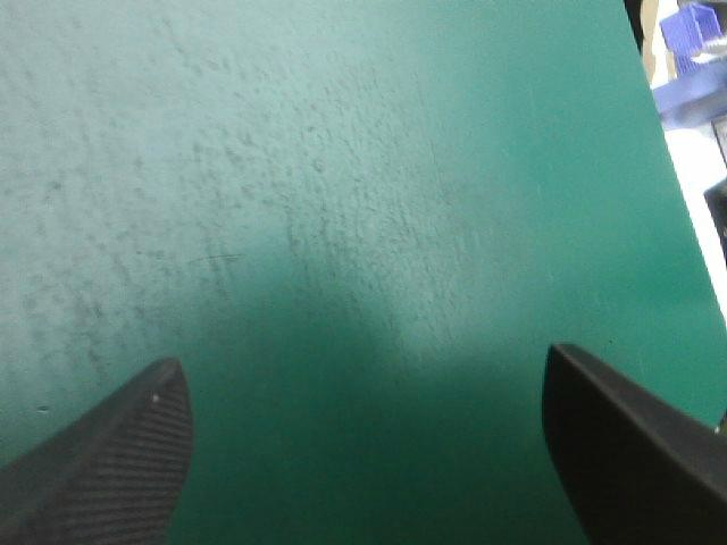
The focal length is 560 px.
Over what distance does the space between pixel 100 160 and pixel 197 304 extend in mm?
81

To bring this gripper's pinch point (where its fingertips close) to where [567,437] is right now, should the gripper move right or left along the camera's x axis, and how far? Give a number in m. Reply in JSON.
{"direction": "right", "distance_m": 0.038}

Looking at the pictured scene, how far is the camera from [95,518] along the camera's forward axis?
0.081 meters

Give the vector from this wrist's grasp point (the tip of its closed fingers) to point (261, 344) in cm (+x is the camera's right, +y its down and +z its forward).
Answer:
(-5.2, 2.1, 17.2)

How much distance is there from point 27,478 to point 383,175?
310 mm

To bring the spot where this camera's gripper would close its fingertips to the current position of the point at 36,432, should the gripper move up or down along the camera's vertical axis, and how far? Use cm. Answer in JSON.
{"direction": "down", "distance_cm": 4.2}

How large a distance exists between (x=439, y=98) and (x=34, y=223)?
28.3cm

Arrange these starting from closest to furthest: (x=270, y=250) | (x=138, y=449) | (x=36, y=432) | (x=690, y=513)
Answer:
1. (x=690, y=513)
2. (x=138, y=449)
3. (x=36, y=432)
4. (x=270, y=250)

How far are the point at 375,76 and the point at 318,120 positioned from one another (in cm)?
6.7

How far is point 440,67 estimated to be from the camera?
427 mm

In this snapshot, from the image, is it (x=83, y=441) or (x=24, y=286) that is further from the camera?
(x=24, y=286)

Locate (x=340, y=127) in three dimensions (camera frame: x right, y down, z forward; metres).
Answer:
(-0.012, -0.075, 0.360)

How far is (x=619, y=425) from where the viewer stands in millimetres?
89

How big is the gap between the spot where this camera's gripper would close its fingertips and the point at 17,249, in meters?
0.182

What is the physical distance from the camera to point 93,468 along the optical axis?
0.264ft

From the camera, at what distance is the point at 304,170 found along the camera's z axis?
1.103ft

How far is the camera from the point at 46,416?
0.224 metres

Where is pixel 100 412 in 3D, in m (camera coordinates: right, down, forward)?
(-0.043, 0.028, 0.094)

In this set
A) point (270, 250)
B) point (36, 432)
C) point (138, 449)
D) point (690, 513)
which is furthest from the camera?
point (270, 250)

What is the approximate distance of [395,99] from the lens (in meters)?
0.395

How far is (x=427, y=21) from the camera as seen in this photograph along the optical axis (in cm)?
43.3

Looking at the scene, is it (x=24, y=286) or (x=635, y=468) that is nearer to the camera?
(x=635, y=468)

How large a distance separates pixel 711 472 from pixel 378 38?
0.378m

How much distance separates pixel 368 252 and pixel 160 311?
132mm

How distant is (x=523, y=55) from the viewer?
1.602 feet

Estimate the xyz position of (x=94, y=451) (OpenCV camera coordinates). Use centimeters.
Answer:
(-3.8, 3.0, 8.2)
